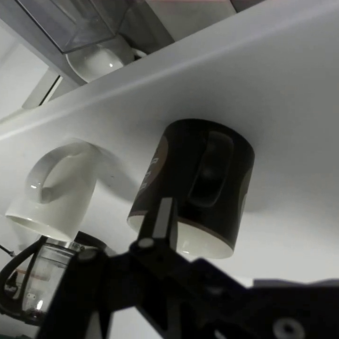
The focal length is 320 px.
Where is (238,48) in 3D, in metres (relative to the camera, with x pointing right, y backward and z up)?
(0.042, -0.190, 0.072)

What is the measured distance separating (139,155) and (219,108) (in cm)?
14.0

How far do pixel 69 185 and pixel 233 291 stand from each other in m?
0.279

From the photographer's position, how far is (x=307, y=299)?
8.0cm

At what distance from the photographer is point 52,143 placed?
1.337 feet

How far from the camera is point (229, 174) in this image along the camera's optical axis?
0.809 ft

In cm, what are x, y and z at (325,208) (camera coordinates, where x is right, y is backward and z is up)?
(16.3, -32.1, -4.1)

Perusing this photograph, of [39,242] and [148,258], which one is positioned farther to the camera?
[39,242]

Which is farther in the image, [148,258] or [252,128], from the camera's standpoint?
[252,128]

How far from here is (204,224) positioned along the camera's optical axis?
22.7 centimetres

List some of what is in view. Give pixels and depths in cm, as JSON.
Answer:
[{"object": "black mug", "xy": [179, 165], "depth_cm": 24.5}, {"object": "white mug", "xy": [80, 195], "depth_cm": 35.1}]

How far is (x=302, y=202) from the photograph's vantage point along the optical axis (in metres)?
0.327

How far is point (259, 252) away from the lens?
1.705 feet

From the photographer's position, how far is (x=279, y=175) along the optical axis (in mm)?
297

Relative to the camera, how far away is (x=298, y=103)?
20.9 cm

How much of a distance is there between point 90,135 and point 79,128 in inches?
0.52

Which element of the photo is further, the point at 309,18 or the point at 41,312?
the point at 41,312

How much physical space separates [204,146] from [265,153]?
0.204 feet
